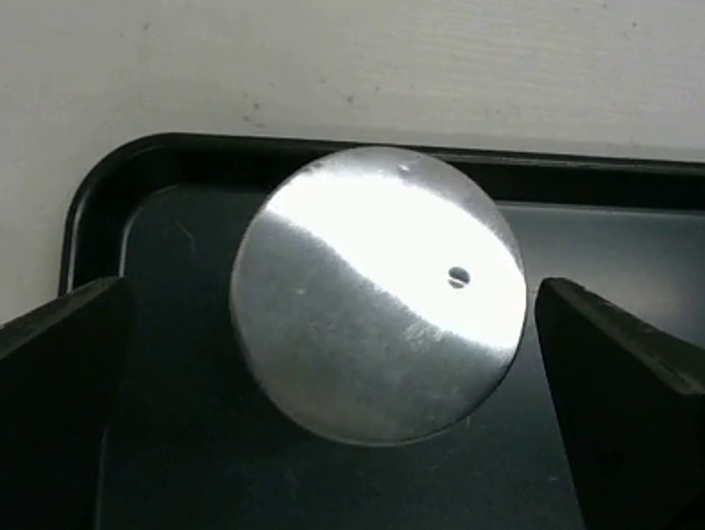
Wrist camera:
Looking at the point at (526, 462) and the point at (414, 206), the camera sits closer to the point at (414, 206).
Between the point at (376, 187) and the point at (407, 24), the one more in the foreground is the point at (376, 187).
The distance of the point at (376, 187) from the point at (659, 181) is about 19.2cm.
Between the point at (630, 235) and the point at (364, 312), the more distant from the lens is the point at (630, 235).
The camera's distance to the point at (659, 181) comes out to 28.1cm.
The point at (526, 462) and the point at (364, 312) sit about 17.8cm from each other.
